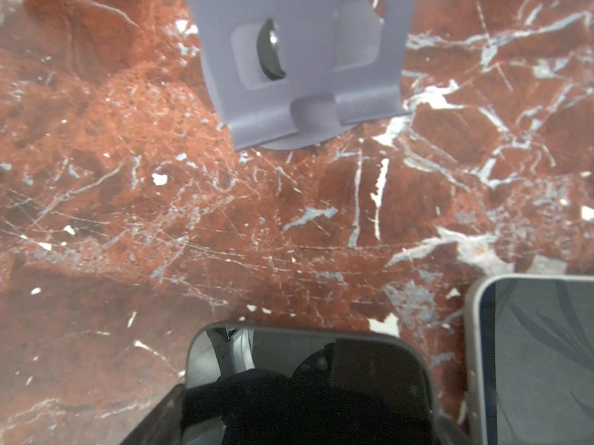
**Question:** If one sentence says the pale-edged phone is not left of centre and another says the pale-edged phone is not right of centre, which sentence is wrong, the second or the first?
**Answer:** The second.

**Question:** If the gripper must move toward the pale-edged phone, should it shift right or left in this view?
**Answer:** Right.

